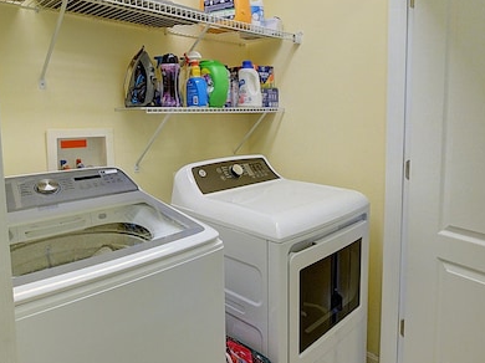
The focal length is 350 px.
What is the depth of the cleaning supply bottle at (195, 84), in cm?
184.8
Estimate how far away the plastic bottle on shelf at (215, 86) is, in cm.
193.4
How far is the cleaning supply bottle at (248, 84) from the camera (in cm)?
218.9
